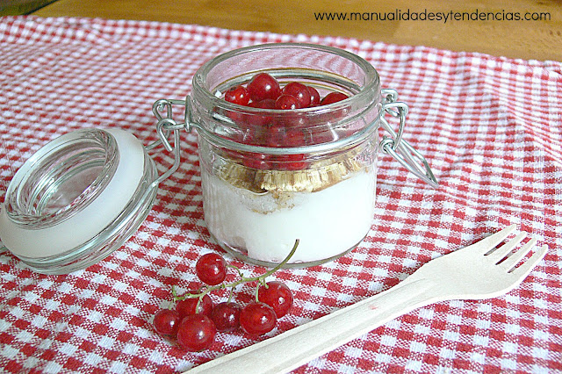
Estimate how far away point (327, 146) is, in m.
0.276
